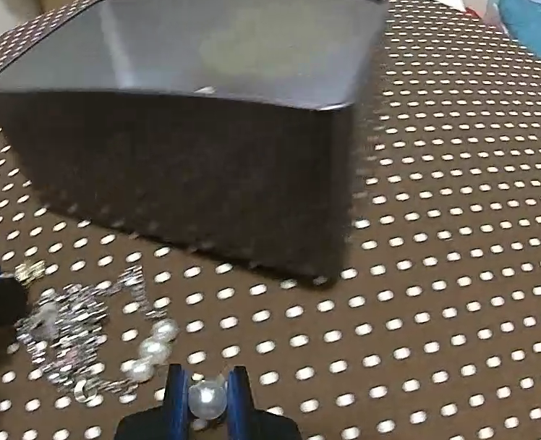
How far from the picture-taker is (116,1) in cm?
19.9

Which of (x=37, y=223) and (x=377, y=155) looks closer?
(x=37, y=223)

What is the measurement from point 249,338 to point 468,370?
0.267 feet

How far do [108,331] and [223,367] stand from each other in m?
0.045

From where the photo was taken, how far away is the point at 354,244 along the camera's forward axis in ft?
0.594

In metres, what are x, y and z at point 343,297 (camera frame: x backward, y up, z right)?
(-0.164, -0.028, 0.028)

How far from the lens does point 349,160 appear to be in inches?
4.80

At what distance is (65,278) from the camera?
16.8cm

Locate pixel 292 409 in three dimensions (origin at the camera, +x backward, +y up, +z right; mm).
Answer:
(-135, -61, 8)

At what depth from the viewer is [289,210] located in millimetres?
138

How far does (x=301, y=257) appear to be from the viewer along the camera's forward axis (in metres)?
0.153

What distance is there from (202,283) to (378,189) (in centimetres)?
9.2

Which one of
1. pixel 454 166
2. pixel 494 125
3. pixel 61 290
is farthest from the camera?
pixel 494 125

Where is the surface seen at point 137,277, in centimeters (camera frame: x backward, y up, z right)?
(-16.9, -2.2, -5.2)

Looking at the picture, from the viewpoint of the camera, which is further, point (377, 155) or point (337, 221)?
point (377, 155)

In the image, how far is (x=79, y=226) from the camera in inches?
7.33

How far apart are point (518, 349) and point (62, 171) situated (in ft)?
0.634

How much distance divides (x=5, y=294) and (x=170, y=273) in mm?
64

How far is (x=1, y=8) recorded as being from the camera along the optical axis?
0.884 m

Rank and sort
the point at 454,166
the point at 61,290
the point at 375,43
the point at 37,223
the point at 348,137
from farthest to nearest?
the point at 454,166
the point at 37,223
the point at 61,290
the point at 375,43
the point at 348,137

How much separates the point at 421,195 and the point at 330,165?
9.8 centimetres

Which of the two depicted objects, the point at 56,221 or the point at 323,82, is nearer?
the point at 323,82

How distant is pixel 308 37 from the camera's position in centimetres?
13.9
